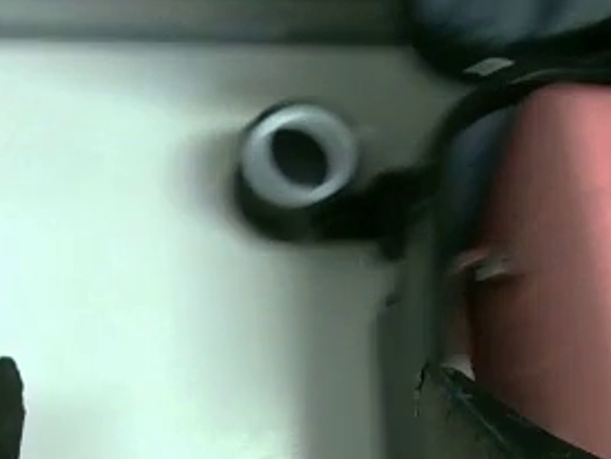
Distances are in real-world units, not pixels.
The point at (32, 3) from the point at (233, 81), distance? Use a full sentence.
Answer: The 3D distance between the point at (32, 3) and the point at (233, 81) comes to 106 millimeters.
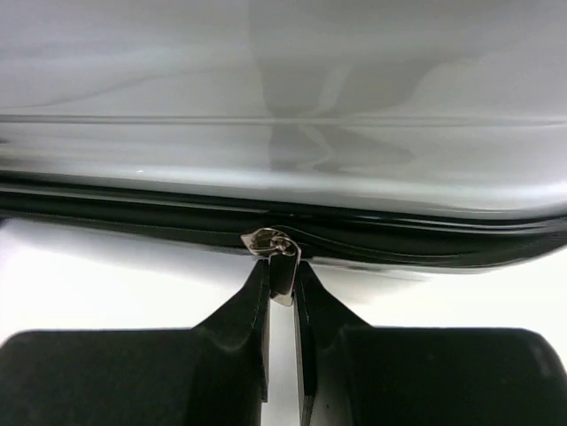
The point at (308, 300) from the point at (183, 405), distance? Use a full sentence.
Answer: The 3D distance between the point at (308, 300) and the point at (183, 405) comes to 65 millimeters.
